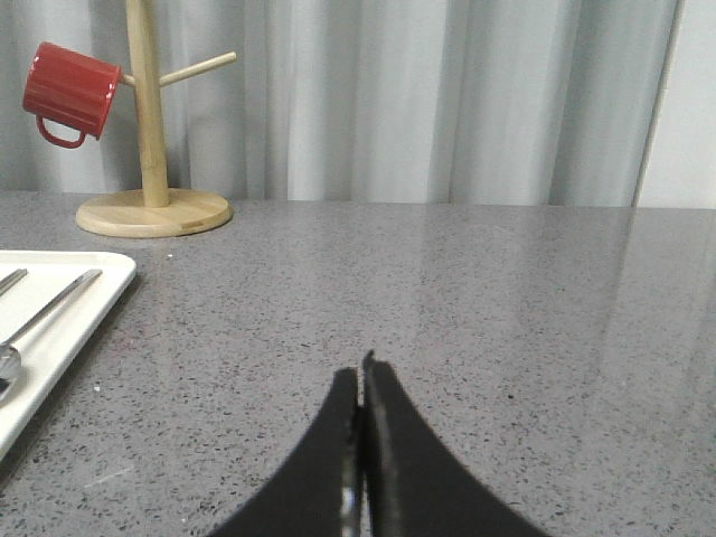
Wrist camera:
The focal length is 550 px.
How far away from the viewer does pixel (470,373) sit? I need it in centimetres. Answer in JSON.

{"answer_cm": 32.6}

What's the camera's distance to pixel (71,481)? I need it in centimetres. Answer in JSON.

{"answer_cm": 23.3}

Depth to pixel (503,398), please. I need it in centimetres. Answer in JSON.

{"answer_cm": 30.3}

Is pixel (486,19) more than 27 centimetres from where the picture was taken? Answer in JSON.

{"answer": true}

